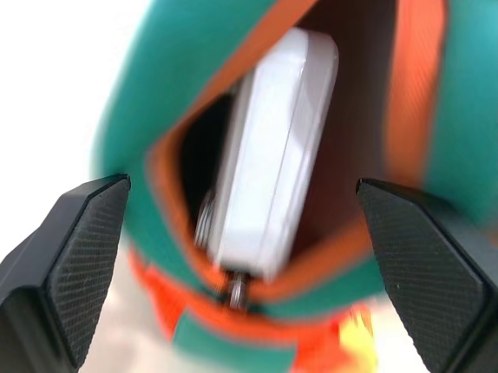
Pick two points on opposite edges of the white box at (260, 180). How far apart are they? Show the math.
Physical size ≈ 7.6 cm
Edges: (233, 271), (305, 31)
Apparent size = √((305 - 233)² + (271 - 31)²) = 251 px
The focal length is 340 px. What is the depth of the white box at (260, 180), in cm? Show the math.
Distance = focal length · physical size / apparent size = 340 · 7.6 / 251 = 10.3 cm
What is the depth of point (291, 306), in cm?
11.3
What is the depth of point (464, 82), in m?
0.074
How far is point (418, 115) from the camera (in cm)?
7.9
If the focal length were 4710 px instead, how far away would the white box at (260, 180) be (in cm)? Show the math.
Distance = focal length · physical size / apparent size = 4710 · 7.6 / 251 = 142.6 cm
